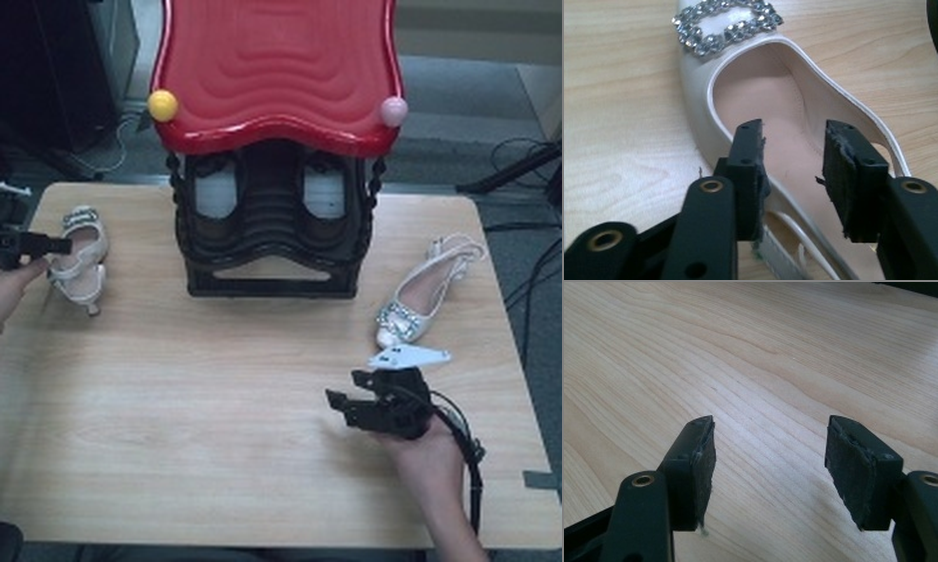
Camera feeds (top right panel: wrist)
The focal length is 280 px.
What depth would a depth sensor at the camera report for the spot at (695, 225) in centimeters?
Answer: 6.1 cm
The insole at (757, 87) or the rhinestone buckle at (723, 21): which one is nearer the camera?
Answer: The rhinestone buckle
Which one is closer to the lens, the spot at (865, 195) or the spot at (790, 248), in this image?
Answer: The spot at (865, 195)
